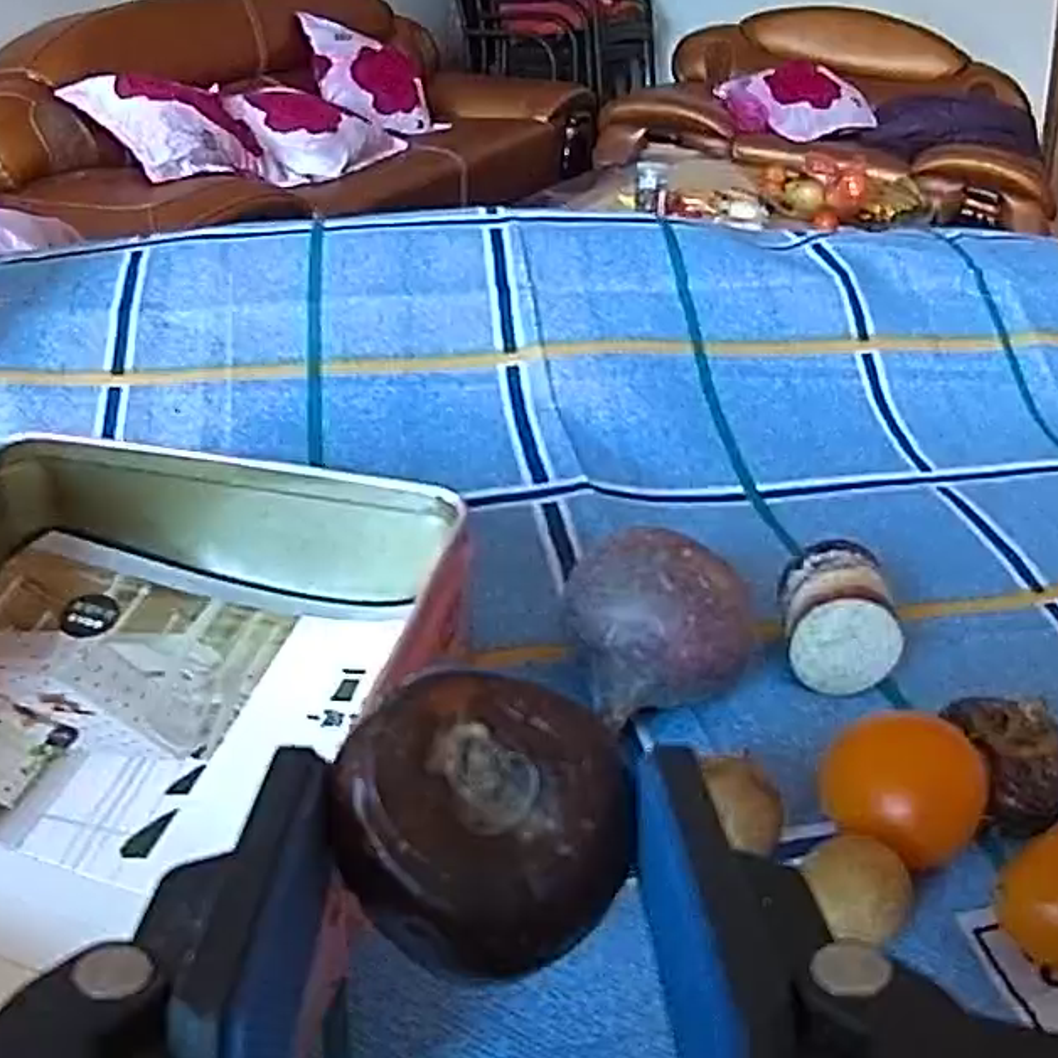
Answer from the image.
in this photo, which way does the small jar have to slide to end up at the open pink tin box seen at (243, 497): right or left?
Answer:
left
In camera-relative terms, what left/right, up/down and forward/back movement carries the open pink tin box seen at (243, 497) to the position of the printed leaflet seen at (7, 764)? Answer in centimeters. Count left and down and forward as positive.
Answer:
(5.3, 6.7, -4.8)
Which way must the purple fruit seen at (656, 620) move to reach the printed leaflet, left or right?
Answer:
left
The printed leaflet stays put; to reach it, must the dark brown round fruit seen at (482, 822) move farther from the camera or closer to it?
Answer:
farther
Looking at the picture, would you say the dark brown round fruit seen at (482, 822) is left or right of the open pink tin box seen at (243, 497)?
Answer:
right
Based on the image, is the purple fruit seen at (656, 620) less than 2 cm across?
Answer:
no
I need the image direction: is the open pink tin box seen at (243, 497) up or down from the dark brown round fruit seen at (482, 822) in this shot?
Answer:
up
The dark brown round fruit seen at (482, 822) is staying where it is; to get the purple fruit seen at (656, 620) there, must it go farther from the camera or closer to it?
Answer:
closer
